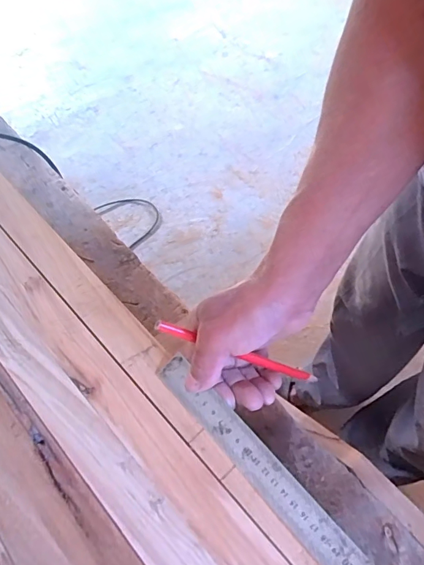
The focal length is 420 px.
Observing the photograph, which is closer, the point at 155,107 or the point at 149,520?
the point at 149,520

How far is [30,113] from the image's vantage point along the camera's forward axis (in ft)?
5.527

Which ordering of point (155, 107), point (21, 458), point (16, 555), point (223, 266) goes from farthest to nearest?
point (155, 107) > point (223, 266) > point (21, 458) > point (16, 555)

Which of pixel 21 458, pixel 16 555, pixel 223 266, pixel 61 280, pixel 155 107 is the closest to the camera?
pixel 16 555

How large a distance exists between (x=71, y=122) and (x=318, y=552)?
1.702m

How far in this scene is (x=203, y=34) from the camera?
1930 mm

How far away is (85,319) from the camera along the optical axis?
0.405 metres

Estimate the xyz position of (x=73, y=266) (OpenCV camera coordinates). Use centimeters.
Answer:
(-14.0, -1.6, 43.1)

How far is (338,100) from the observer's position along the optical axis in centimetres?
29.5

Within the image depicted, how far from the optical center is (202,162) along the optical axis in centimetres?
159.9

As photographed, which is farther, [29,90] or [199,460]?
[29,90]

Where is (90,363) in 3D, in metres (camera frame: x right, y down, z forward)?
(-0.109, 0.073, 0.383)

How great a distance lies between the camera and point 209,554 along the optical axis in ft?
1.024

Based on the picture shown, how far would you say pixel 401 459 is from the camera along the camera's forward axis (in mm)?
813

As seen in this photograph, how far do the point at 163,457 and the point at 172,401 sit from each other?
45 mm

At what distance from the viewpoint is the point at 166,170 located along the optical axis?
157.2 centimetres

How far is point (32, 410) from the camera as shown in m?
0.366

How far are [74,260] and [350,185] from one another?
0.911 ft

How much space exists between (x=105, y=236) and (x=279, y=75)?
1.571 meters

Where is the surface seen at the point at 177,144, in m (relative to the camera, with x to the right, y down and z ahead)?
(-0.131, -0.528, 1.632)

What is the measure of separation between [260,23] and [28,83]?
1.089 metres

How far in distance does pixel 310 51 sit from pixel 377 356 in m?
1.579
